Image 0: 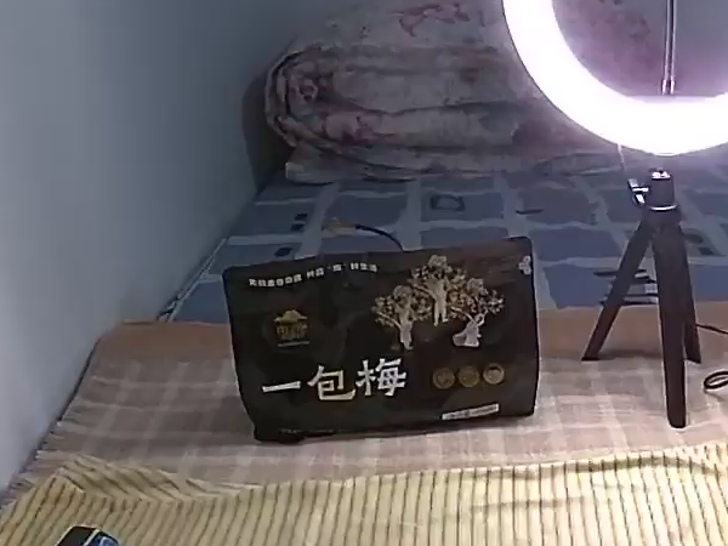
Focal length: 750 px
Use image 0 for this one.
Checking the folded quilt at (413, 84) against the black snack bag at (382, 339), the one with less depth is the black snack bag.
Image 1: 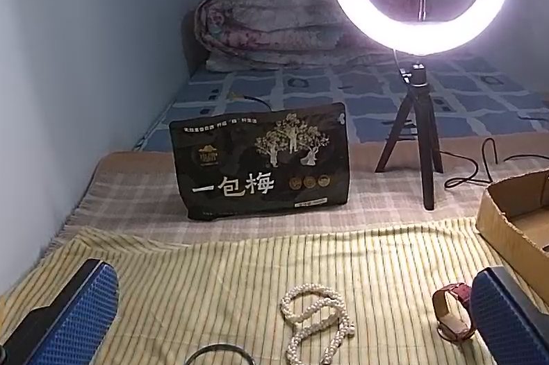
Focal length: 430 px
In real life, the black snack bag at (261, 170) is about 0.240 meters long.
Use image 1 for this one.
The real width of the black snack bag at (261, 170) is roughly 0.145 meters.
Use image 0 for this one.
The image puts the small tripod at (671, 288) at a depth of 0.595 meters.
